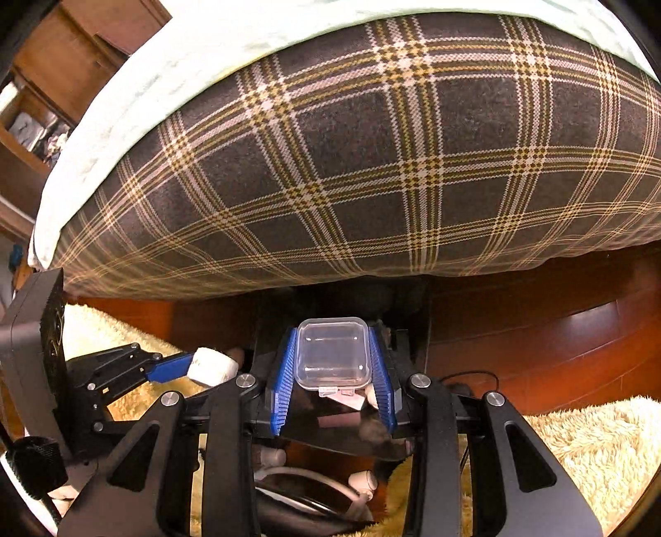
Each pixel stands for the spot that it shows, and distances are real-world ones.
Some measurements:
As the crow flies, the spot at (166, 368) to the spot at (398, 215) is 18.0 centimeters.
Between the spot at (364, 247) and the spot at (172, 153), the distance is 8.7 centimeters.
For the spot at (398, 215) versus the spot at (364, 247), closer to the camera is the spot at (398, 215).
